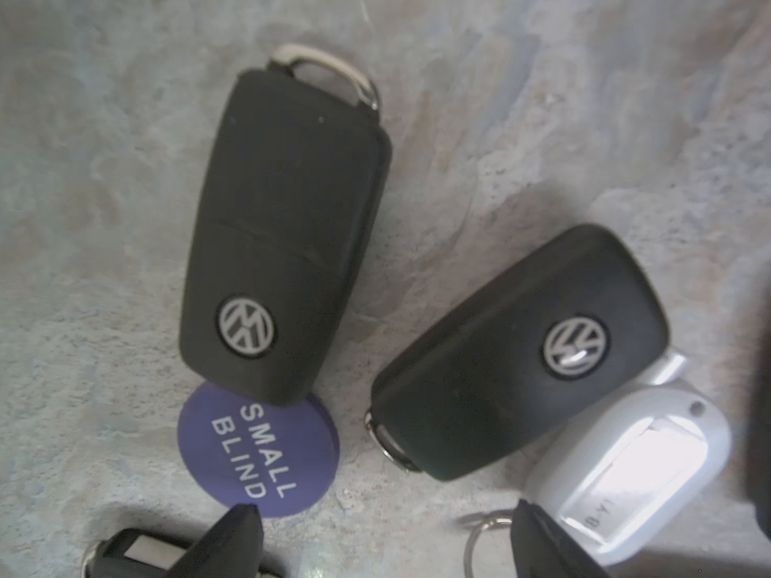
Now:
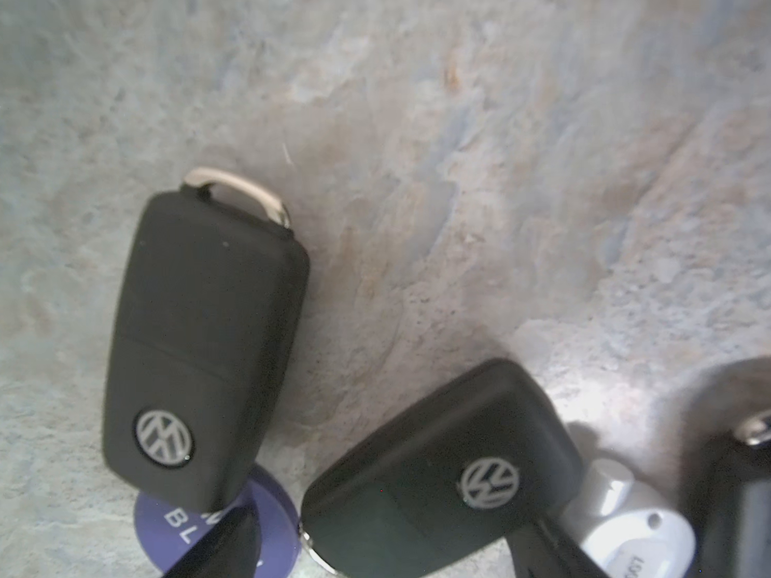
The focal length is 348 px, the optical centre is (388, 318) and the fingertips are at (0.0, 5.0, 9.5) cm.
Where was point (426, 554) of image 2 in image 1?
[505, 431]
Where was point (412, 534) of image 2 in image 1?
[492, 406]
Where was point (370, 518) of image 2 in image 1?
[447, 392]
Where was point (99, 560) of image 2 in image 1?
[160, 471]
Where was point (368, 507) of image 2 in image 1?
[447, 380]
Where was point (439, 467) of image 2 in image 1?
[523, 330]
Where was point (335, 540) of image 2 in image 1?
[408, 422]
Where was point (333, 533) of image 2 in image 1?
[406, 414]
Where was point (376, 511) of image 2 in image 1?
[454, 384]
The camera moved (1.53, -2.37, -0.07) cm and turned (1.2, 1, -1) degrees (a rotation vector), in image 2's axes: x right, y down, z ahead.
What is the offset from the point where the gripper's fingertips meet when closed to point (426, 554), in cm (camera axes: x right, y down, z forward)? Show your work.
Match in image 1: (505, 431)
Lens distortion: small
Without the rotation = (505, 431) rotated by (-1.2, -1, 1) degrees = (497, 440)
Disparity in y = 440 − 554 = -114 px
Pixels from centre = 440 − 318 = 122 px
Depth = (focal length × move down − pixels from centre × move ahead) / disparity = (348 × (-2.37) − 122 × (-0.07)) / (-114) = (-824.76 − (-8.54)) / (-114) = -816.22 / (-114) = 7.2 cm
Right of the camera ≈ 0.8 cm
Down from the camera ≈ 4.5 cm
Offset = (right, down, depth) − fingertips = (0.8, 4.5, 7.2) − (0.0, 5.0, 9.5) = (0.8, -0.5, -2.3) cm
Between the fingers? maybe
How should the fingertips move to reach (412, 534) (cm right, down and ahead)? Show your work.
Match in image 1: (492, 406)
Lens distortion: small
Without the rotation = (492, 406) rotated by (-1.2, -1, 1) degrees = (484, 415)
Disparity in y = 415 − 534 = -119 px
Pixels from centre = 415 − 318 = 97 px
Depth = (focal length × move down − pixels from centre × move ahead) / disparity = (348 × (-2.37) − 97 × (-0.07)) / (-119) = (-824.76 − (-6.79)) / (-119) = -817.97 / (-119) = 6.9 cm
Right of the camera ≈ 0.5 cm
Down from the camera ≈ 4.0 cm
Offset = (right, down, depth) − fingertips = (0.5, 4.0, 6.9) − (0.0, 5.0, 9.5) = (0.5, -1.0, -2.6) cm
Between the fingers? no
